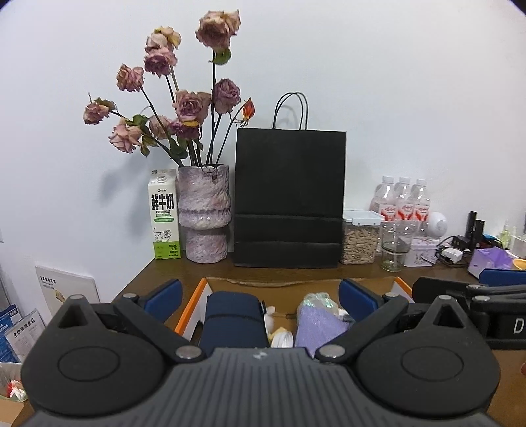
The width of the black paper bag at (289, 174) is 254 mm.
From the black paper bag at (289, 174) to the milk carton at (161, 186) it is 321 mm.
